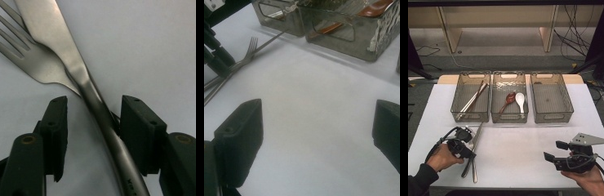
range the steel fork seen at column 25, row 57 to the steel knife seen at column 70, row 52 (meters) = 0.027
foreground pick, the steel knife seen at column 70, row 52 vs point column 50, row 114 = point column 50, row 114
the steel fork seen at column 25, row 57 camera depth (meters) = 0.101
closest to lens, point column 135, row 98 or point column 148, row 77 = point column 135, row 98
point column 99, row 47 depth (meters) = 0.114
depth to point column 161, row 20 (meters) = 0.122
point-to-point distance point column 135, row 98–point column 99, row 47 (meters) = 0.043
point column 23, row 74 distance from viewpoint (meters) = 0.104
